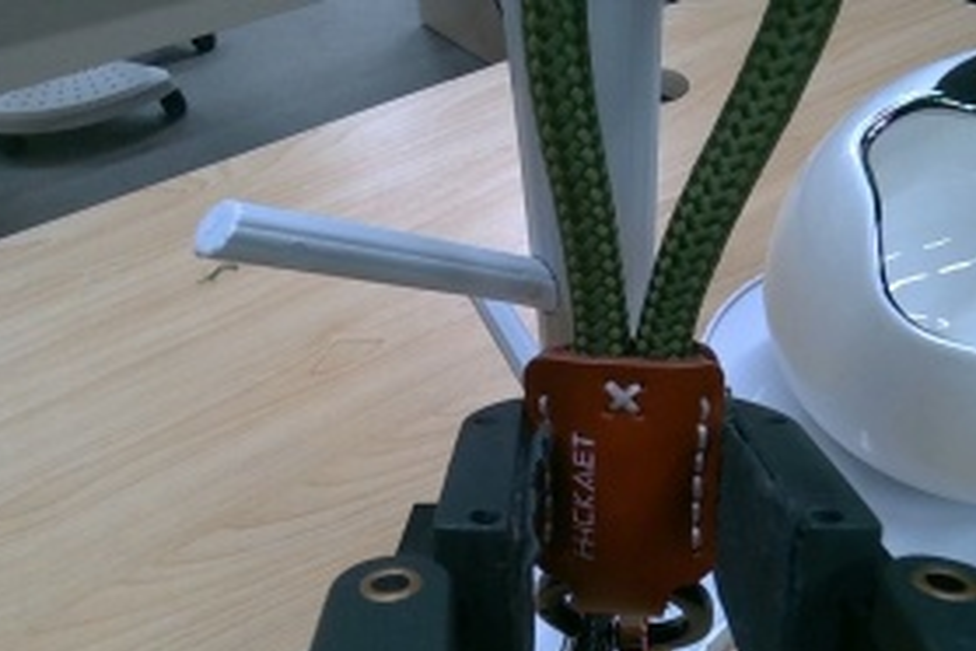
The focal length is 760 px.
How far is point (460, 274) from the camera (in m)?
0.10
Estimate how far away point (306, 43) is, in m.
2.18
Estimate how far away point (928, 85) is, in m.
0.20
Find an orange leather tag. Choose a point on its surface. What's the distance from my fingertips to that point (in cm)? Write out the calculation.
Where the fingertips would meet: at (610, 470), depth ≈ 11.4 cm
Orange leather tag: at (624, 411), depth ≈ 9.1 cm
Forward = object depth - fingertip depth = 9.1 - 11.4 = -2.3 cm
Right of the fingertips ≈ 0.0 cm
Down from the fingertips ≈ -0.9 cm
Distance = √(forward² + right² + down²) = √((-2.3)² + 0.0² + (-0.9)²) = 2.5 cm
